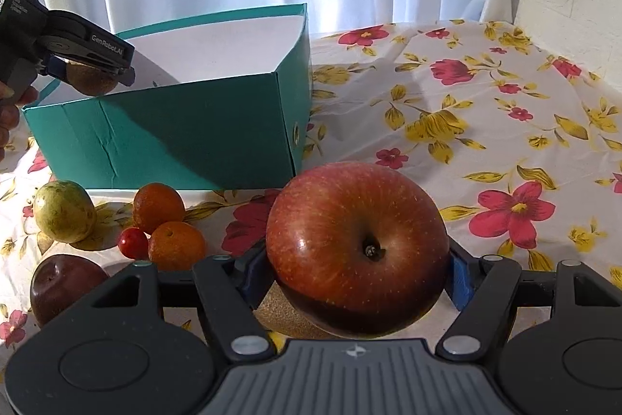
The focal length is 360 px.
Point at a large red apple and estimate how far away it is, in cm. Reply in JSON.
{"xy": [355, 244], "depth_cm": 10.0}
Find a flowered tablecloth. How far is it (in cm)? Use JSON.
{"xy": [518, 143], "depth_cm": 35.2}
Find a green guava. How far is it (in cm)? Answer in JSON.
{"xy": [64, 211], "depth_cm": 22.6}
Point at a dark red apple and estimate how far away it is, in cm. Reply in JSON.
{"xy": [64, 286], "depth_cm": 16.1}
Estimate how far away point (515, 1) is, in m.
0.610
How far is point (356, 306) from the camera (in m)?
0.094
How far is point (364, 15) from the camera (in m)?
0.593
